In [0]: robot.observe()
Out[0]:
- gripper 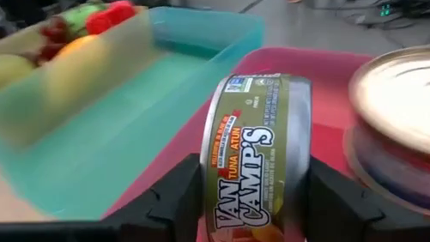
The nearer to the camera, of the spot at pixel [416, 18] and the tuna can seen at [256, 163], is the tuna can seen at [256, 163].
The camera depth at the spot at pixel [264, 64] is 23.1 cm.
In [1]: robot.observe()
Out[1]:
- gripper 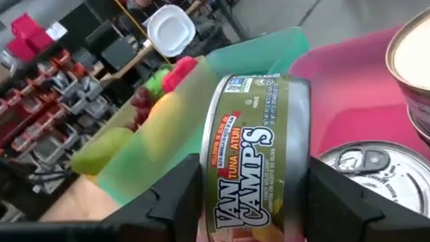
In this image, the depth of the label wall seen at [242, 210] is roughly 8.6 cm.
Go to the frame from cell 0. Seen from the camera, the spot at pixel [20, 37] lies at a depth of 42.9 cm.
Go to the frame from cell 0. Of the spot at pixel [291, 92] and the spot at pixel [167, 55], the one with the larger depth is the spot at pixel [167, 55].
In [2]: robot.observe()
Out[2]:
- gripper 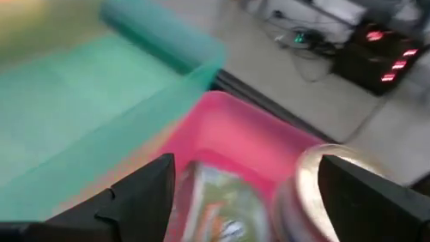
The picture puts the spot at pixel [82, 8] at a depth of 33.2 cm.
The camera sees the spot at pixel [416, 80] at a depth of 210.8 cm.
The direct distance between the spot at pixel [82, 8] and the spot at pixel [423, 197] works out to 37.1 cm.
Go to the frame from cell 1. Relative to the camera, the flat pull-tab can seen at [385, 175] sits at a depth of 15.5 cm.
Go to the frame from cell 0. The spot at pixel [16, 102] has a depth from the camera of 29.1 cm.
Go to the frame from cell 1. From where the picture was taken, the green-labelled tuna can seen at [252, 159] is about 8.6 cm away.
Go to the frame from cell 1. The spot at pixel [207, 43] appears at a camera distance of 196.7 cm.
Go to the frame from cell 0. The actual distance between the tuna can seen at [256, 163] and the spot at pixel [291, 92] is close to 2.8 cm.
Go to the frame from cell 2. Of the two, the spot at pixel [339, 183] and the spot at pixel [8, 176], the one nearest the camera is the spot at pixel [339, 183].
